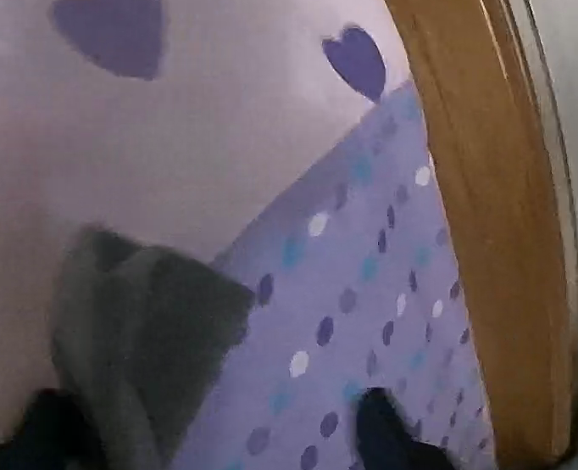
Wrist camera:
Measured from the camera, the farther of point column 276, row 159 and point column 358, row 217 is point column 358, row 217.
The estimated depth of point column 564, row 201 from the camera is 43.6 cm.
The distance between the lens and point column 88, row 229 is 15.7 cm.
The camera sees point column 563, row 93 at a depth of 38.2 cm.
The depth of point column 269, row 138 is 22.3 cm.
From the viewpoint of this photo, point column 275, row 254 is 22.4 cm away.
